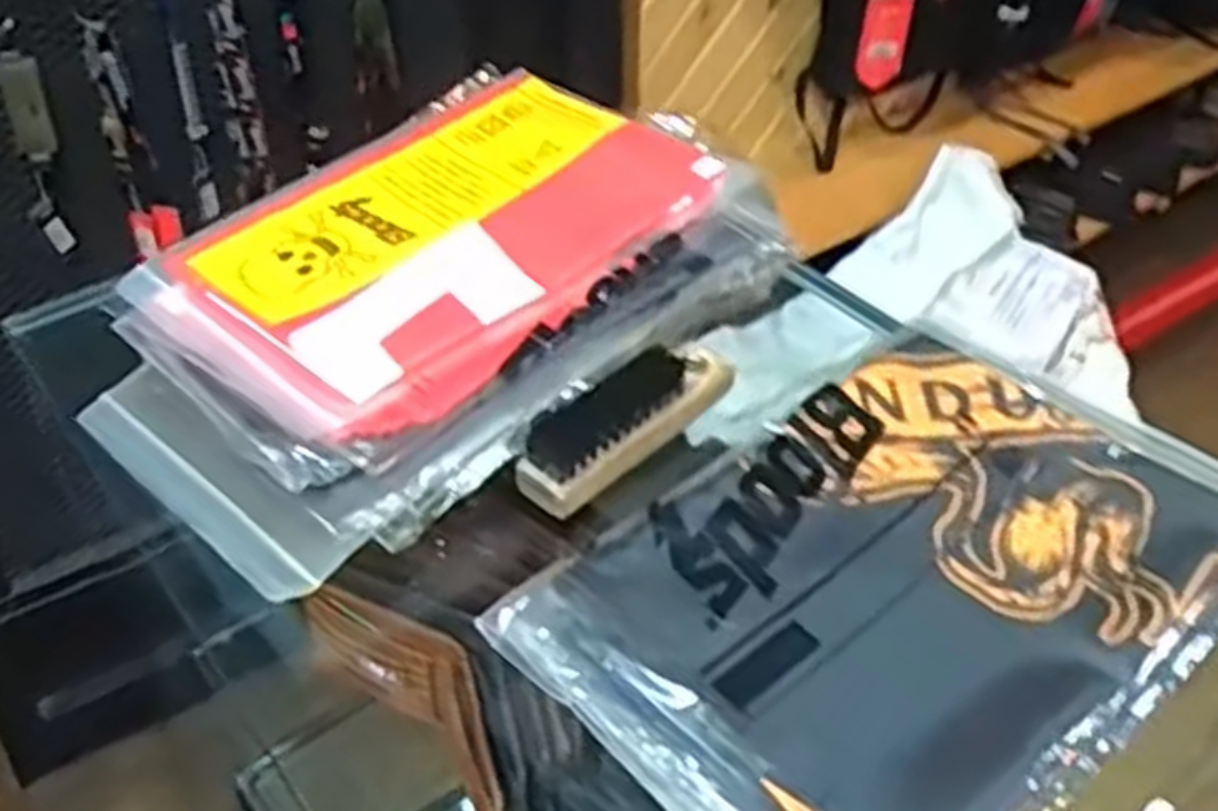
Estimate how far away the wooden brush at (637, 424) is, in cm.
58.5
